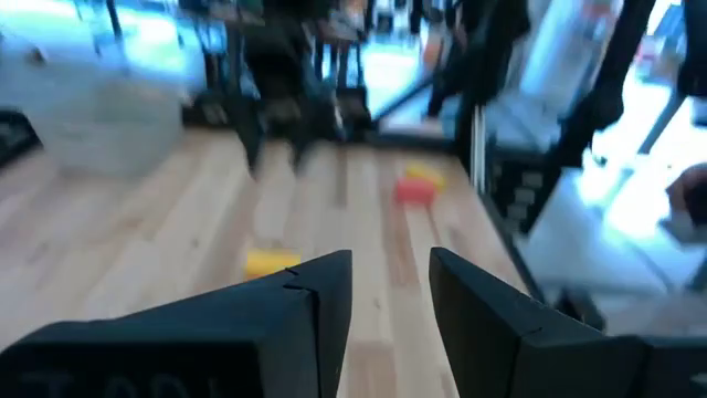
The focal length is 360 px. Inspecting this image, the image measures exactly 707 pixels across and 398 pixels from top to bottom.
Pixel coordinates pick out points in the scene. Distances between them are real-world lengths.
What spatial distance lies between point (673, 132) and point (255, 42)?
3493mm

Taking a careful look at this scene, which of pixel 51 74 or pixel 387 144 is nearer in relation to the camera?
pixel 387 144

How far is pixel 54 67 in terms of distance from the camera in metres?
2.751

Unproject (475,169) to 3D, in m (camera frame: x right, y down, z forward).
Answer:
(0.224, -0.062, 0.676)

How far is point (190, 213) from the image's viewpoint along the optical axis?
0.487 m

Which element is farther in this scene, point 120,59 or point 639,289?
point 120,59

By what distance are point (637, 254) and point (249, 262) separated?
2.381 metres

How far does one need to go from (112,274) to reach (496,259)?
480 millimetres

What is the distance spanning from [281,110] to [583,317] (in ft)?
1.239

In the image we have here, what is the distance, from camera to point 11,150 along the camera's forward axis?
52.6cm

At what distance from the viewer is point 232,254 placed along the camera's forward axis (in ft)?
1.438

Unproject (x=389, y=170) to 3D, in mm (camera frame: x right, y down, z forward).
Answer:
(60, -59, 671)

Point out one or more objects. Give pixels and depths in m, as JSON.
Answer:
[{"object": "yellow block", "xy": [271, 262], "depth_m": 0.403}]

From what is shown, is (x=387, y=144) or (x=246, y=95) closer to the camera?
(x=246, y=95)

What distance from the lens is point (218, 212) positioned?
1.633 feet

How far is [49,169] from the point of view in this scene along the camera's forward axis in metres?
0.520

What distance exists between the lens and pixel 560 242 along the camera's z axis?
2.017 m

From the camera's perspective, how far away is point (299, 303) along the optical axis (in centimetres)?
6.2
